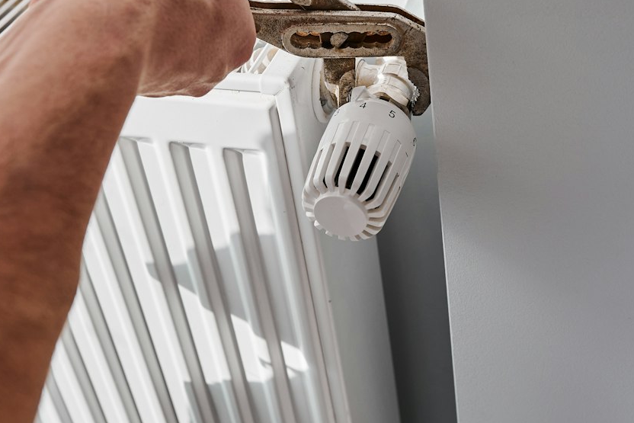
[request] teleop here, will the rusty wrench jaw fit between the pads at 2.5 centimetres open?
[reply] No
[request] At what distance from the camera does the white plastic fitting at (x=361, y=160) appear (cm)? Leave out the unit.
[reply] 43
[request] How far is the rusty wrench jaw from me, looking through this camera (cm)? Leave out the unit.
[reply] 45
